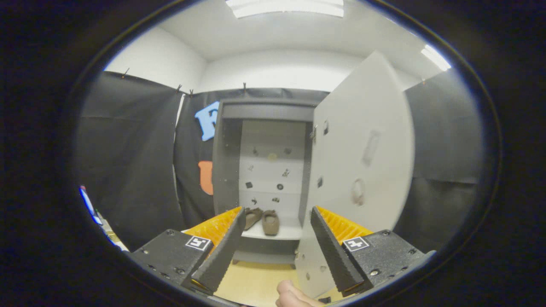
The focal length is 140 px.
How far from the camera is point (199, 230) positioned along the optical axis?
0.086m

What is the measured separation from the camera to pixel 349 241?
0.068 m

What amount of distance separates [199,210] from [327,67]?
198.5 centimetres

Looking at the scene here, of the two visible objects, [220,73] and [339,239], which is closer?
[339,239]

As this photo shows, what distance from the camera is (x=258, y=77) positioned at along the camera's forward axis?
1.176 m

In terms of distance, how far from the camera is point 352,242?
0.064 metres

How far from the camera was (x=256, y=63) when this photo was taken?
120.4 centimetres

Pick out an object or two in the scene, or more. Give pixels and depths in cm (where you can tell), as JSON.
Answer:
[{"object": "pale wooden floor", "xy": [256, 281]}, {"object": "grey shoe cabinet", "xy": [228, 162], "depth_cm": 57.8}]

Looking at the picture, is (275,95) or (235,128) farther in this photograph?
(275,95)

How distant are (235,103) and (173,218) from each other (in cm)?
116.1

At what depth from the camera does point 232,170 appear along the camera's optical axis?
632 millimetres

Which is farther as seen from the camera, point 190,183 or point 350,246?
point 190,183

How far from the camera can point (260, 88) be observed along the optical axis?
3.238 feet

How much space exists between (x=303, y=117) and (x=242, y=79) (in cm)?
116.2

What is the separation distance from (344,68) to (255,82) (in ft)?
3.270

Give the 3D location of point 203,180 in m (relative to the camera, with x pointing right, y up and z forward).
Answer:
(-0.570, -0.229, 0.945)

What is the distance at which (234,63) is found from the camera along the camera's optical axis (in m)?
1.233

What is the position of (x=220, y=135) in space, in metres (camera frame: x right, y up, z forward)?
(-0.213, 0.085, 0.486)
